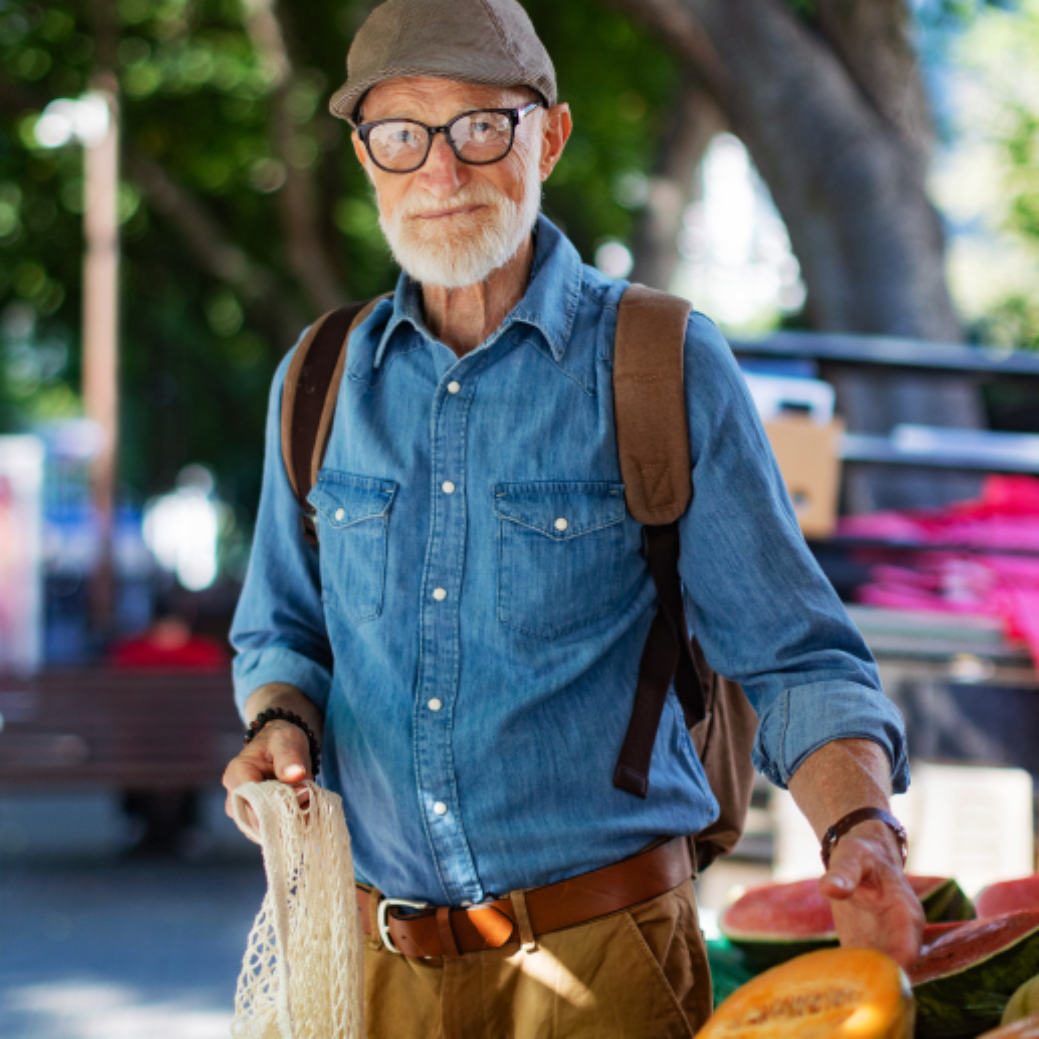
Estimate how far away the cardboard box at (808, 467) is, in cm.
492.2
